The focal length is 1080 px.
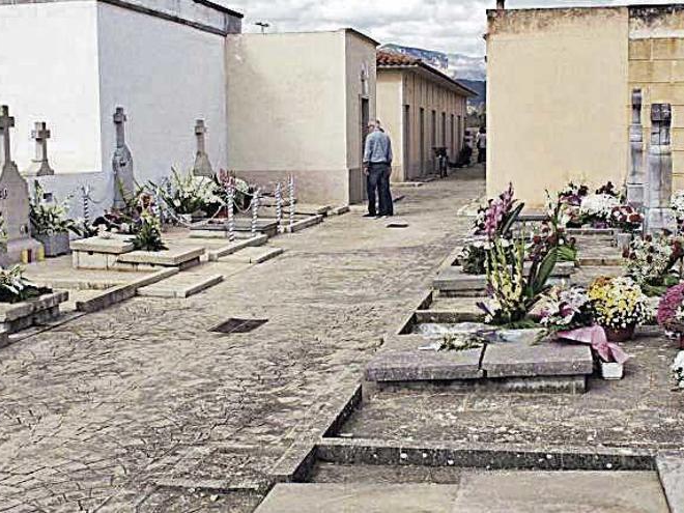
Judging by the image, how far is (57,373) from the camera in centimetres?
773

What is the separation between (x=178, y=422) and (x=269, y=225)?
10.5 metres

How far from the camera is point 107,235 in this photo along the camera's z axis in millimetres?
13197

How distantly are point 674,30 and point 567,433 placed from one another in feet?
42.8

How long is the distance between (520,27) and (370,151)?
352 cm

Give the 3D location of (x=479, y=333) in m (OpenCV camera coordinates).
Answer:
(0.90, 0.50, 7.08)

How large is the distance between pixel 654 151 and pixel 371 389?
213 inches

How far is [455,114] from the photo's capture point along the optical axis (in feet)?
145

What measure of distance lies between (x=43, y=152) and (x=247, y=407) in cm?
893

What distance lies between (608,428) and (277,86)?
54.6 ft

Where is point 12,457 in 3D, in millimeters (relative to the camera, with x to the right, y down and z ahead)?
(-1732, 1058, 5728)

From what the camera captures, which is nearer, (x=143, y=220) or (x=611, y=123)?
(x=143, y=220)

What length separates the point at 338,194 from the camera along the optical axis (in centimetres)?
2149

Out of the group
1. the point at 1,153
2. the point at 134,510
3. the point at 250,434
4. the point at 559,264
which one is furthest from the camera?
the point at 1,153

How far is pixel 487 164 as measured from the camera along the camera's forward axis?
59.6 ft

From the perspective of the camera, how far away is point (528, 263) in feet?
32.9

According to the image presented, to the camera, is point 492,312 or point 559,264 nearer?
point 492,312

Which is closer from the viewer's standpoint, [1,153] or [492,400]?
[492,400]

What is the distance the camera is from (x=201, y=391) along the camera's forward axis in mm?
7086

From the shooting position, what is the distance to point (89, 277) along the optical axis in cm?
1169

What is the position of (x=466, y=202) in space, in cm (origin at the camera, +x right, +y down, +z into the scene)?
(272, -118, 2357)

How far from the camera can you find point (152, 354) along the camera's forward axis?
27.3ft

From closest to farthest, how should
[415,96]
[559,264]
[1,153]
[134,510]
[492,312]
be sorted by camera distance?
[134,510]
[492,312]
[559,264]
[1,153]
[415,96]
